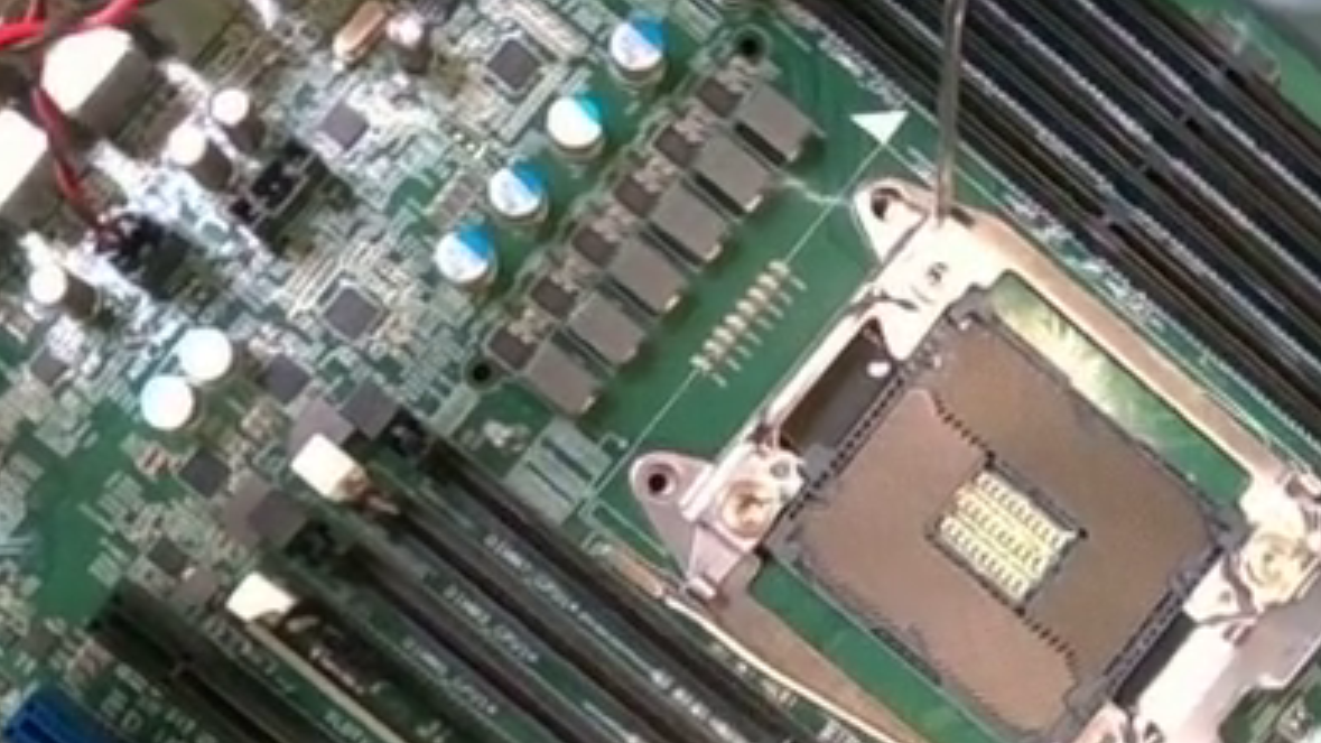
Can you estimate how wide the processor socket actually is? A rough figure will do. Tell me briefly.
Just about 60mm.
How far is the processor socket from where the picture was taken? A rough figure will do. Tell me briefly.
Close to 212mm.
